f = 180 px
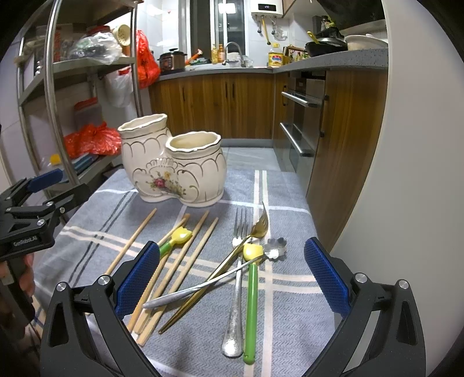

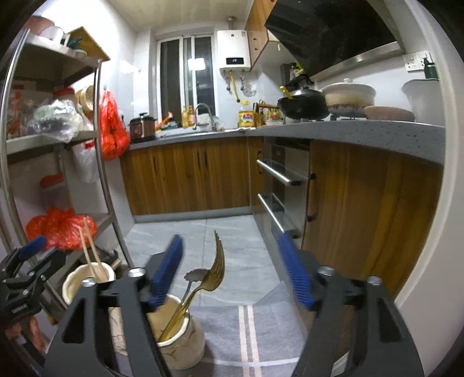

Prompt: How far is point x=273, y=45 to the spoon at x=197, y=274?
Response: 1.587 meters

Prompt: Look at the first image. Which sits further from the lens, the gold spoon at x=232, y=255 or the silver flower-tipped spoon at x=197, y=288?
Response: The gold spoon

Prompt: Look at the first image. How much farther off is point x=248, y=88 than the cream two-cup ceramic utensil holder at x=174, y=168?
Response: 1.158 meters

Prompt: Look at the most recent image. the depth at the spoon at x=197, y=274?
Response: 0.160 meters

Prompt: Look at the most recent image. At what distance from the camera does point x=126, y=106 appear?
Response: 1.499 meters

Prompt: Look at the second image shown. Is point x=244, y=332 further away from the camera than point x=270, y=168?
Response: No

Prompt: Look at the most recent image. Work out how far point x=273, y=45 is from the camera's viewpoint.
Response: 1.056 meters

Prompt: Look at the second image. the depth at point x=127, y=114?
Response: 1.545 meters

